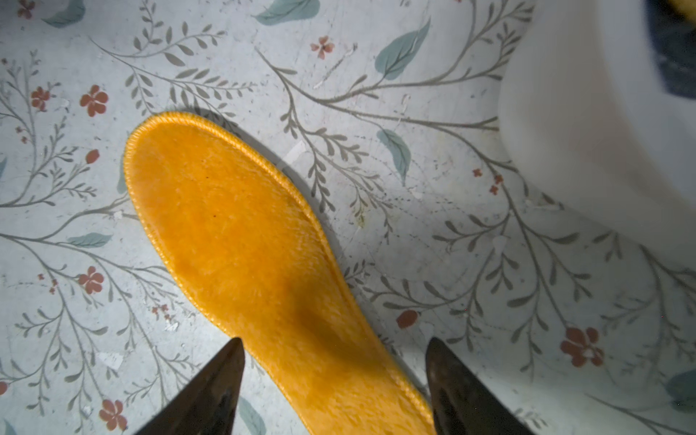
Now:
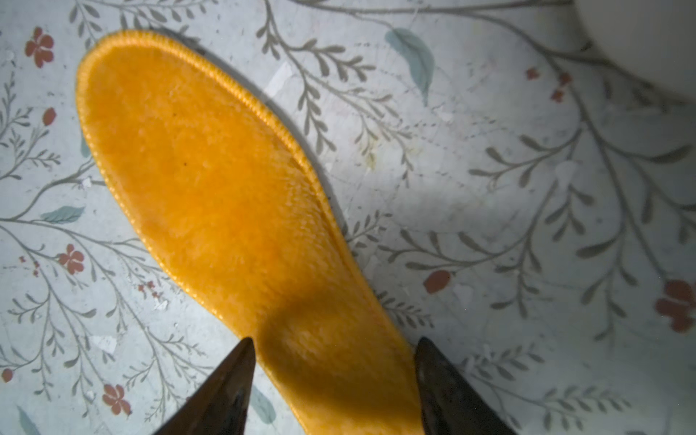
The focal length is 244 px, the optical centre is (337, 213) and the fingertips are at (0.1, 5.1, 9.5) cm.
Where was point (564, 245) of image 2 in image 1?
[499, 297]
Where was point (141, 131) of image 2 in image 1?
[178, 189]
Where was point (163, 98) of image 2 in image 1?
[198, 164]
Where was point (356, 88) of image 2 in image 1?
[354, 167]
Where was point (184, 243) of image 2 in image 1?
[211, 280]
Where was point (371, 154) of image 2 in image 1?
[362, 217]
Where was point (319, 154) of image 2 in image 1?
[322, 212]
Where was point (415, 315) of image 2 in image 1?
[389, 345]
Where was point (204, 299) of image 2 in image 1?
[227, 327]
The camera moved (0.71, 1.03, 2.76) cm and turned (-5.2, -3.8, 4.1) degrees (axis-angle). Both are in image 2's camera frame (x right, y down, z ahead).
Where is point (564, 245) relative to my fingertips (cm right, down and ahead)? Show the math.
In image 1: (499, 297)
Lens distortion: small
With the camera's turn undone = (499, 297) rotated by (5.2, 3.8, -4.1) degrees = (524, 264)
Disparity in x = 524 - 564 = -40 px
Pixels from centre = 524 - 337 = 187 px
Depth = (focal length * move right - pixels from centre * move ahead) / disparity = (244 * 0.71 - 187 * 2.76) / (-40) = (173.24 - 516.12) / (-40) = -342.88 / (-40) = 8.6 cm
Right of the camera = (x - centre x) * depth / focal length = (564 - 337) * 8.6 / 244 = 8.0 cm
Down from the camera = (y - centre y) * depth / focal length = (245 - 213) * 8.6 / 244 = 1.1 cm
From the fingertips = (right, down, depth) - fingertips = (8.0, 1.1, 8.6) - (0.1, 5.1, 9.5) = (7.9, -4.0, -0.9) cm
Between the fingers? no
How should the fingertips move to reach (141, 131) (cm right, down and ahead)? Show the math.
In image 1: (178, 189)
Lens distortion: small
With the camera's turn undone = (178, 189) rotated by (5.2, 3.8, -4.1) degrees = (197, 178)
Disparity in x = 197 - 141 = 56 px
Pixels from centre = 197 - 337 = -140 px
Depth = (focal length * move right - pixels from centre * move ahead) / disparity = (244 * 0.71 - (-140) * 2.76) / 56 = (173.24 - (-386.4)) / 56 = 559.64 / 56 = 10.0 cm
Right of the camera ≈ -8.0 cm
Down from the camera ≈ -3.1 cm
From the fingertips = (right, down, depth) - fingertips = (-8.0, -3.1, 10.0) - (0.1, 5.1, 9.5) = (-8.1, -8.2, 0.5) cm
Between the fingers? no
